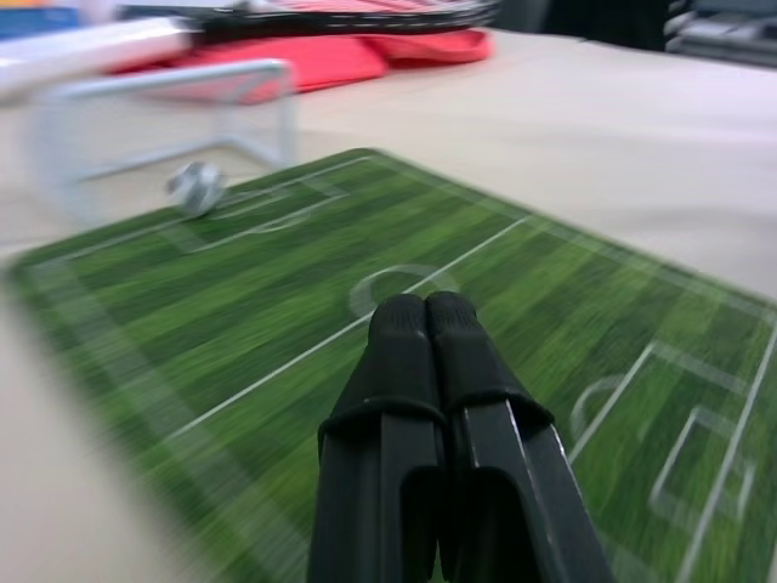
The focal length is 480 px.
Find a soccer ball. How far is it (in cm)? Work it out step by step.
Position in the image: (196, 188)
Opposite edges: (178, 205), (219, 168)
Span in the image = sqrt((219 - 178)^2 + (205 - 168)^2) = 55 px
True span ≈ 2.4 cm
Depth = focal length * true span / span in the image = 480 * 2.4 / 55 = 20.9 cm
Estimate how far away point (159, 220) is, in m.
0.202
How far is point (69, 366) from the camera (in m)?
0.133
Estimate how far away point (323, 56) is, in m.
0.425
